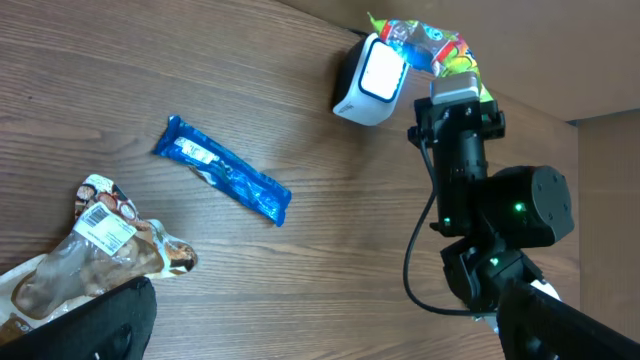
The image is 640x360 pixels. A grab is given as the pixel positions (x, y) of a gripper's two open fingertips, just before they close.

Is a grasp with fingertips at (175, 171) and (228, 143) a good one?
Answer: Yes

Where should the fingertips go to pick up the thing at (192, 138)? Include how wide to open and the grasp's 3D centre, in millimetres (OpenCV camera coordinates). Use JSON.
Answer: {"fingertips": [[213, 195], [241, 151]], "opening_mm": 72, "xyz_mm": [-129, -10, 448]}

